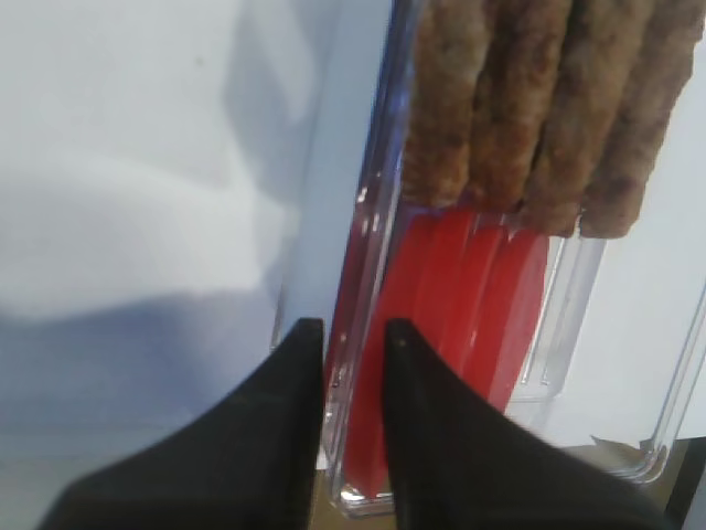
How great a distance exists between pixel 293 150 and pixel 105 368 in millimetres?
86

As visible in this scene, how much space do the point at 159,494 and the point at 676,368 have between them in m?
0.285

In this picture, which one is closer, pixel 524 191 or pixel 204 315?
pixel 524 191

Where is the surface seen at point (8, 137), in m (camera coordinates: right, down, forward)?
(-0.087, -0.028, 0.136)

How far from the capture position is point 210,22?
145 mm

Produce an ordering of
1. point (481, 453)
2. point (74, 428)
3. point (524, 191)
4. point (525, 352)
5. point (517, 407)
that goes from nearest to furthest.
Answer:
point (481, 453) → point (524, 191) → point (74, 428) → point (525, 352) → point (517, 407)

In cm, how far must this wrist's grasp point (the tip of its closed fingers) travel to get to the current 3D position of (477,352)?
3.9

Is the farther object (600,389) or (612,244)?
(600,389)

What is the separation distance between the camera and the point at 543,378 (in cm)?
23.6

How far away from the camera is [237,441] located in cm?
6.9

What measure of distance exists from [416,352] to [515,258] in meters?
0.068

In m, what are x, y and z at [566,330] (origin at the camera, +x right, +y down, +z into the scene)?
(0.091, 0.035, 0.233)

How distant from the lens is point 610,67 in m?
0.117

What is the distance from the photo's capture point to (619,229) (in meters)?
0.162

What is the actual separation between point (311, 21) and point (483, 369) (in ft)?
0.354

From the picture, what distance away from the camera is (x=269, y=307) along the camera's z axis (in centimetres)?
17.5

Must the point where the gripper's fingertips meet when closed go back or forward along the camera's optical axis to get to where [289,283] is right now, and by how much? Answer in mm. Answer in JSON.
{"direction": "forward", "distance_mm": 53}

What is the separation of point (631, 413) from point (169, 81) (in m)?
0.256

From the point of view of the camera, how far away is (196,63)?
0.481 feet

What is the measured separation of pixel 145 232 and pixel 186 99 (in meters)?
0.039

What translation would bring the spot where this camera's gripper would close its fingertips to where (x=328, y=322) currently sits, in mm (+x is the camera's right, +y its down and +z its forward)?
(-9, 0, 62)

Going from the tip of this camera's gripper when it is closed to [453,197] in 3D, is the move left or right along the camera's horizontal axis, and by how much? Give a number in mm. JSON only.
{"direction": "right", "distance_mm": 23}

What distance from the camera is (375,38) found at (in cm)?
16.1

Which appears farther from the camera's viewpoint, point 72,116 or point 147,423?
point 147,423

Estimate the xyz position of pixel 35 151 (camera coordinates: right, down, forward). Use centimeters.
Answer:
(-8.2, -2.5, 13.9)

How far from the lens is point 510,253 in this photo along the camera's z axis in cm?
15.5

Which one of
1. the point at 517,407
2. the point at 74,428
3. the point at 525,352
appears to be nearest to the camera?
the point at 74,428
